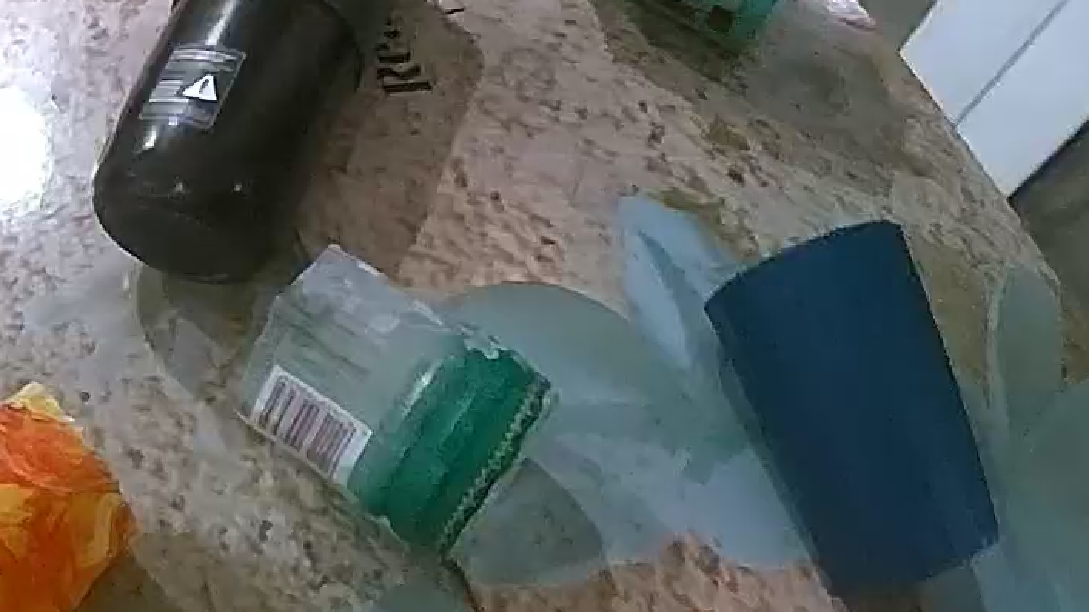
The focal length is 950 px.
(1) Does the green packet located at [395, 401] stretch wider than 0.09m? True or false?
Solution: False.
(2) Give me the direct distance from the green packet located at [395, 401] to the orange packet located at [10, 506].
Solution: Approx. 0.107m.
(3) The green packet located at [395, 401] — how long is it?
Solution: Approx. 0.078m.
